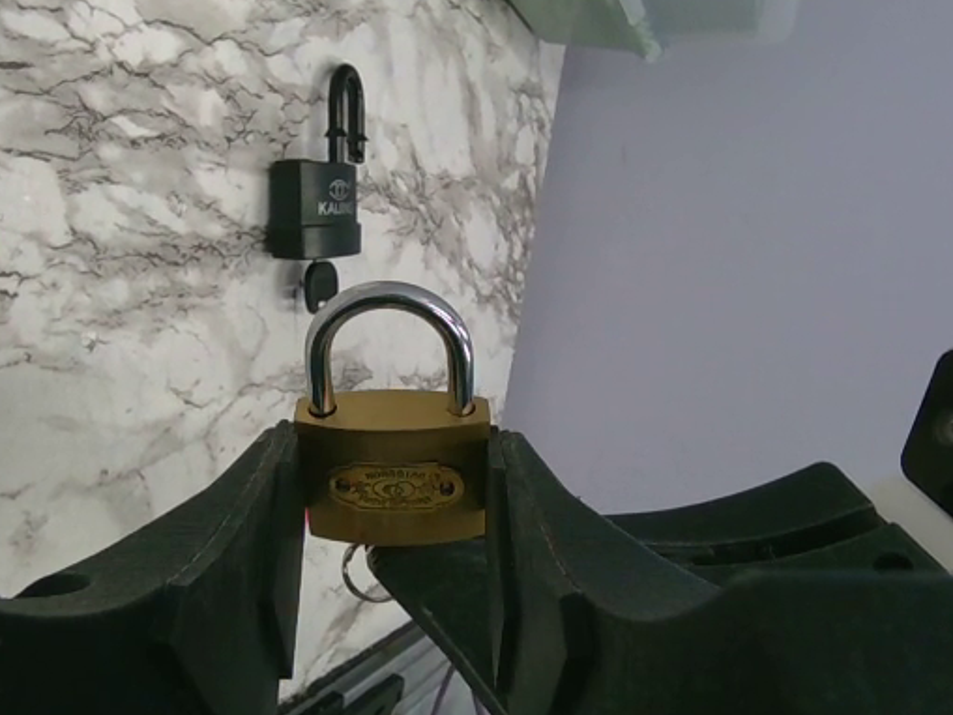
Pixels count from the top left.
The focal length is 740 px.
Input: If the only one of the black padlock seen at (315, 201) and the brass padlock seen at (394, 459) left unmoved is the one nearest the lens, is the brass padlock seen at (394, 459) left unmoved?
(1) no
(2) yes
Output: 2
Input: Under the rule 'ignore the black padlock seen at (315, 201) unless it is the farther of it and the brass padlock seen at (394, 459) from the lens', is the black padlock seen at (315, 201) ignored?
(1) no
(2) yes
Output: 1
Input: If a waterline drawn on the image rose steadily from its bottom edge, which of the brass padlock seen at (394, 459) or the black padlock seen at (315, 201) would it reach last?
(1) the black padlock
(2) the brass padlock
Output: 1
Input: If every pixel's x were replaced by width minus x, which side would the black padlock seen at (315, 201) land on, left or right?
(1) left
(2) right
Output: 2
